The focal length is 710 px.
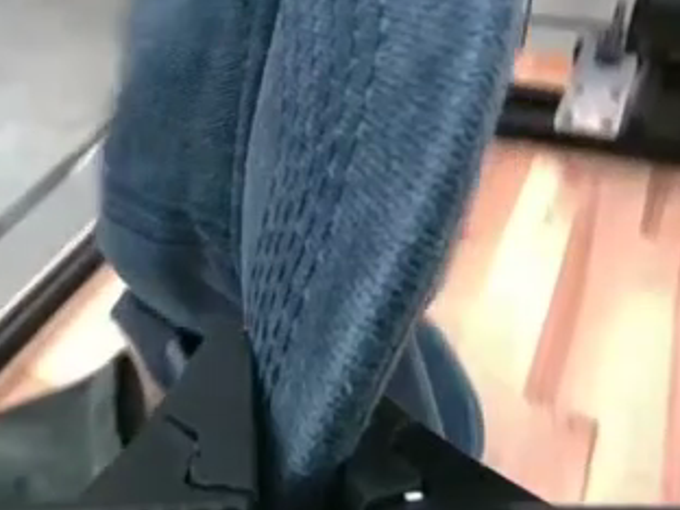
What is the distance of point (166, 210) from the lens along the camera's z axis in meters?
0.138

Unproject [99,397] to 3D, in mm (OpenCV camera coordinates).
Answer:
(-142, 85, 402)

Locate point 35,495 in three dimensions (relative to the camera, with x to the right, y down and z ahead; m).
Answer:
(-0.159, 0.127, 0.350)

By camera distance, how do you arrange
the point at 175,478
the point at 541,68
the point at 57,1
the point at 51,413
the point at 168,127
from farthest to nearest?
the point at 57,1
the point at 541,68
the point at 51,413
the point at 168,127
the point at 175,478

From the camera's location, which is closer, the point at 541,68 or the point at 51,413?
the point at 51,413

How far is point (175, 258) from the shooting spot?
0.140 meters

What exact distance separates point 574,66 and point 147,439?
2.329 ft

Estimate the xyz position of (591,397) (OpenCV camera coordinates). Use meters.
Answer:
(0.141, 0.082, 0.441)

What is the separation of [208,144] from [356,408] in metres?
0.067

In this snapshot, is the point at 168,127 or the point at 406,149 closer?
the point at 406,149

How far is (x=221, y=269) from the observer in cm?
13.5

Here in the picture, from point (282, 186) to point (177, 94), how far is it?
4.6cm

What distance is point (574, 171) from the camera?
2.006 feet

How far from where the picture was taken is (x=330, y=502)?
73 mm

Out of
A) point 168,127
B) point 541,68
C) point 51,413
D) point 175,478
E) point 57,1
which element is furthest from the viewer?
point 57,1

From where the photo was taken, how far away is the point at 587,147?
63.2 cm

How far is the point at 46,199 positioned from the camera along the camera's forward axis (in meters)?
1.976

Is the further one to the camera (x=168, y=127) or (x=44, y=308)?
(x=44, y=308)

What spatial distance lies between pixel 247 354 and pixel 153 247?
0.057 metres

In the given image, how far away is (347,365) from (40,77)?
9.183ft

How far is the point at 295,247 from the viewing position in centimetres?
9.0

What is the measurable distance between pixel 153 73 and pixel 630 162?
0.553m

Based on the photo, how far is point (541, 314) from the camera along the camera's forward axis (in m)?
0.491
